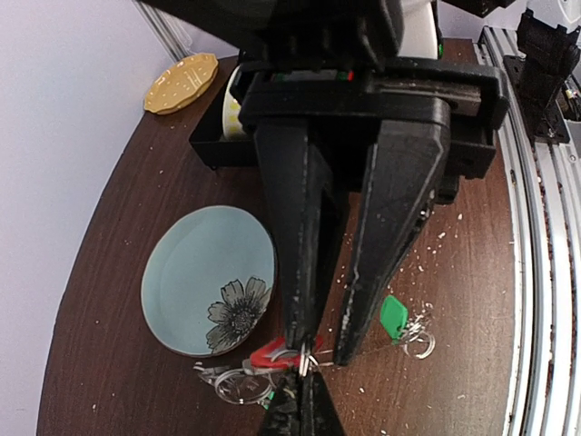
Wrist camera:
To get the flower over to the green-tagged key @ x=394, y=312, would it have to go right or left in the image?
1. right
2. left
1.
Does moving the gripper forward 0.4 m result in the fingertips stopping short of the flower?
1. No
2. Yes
1.
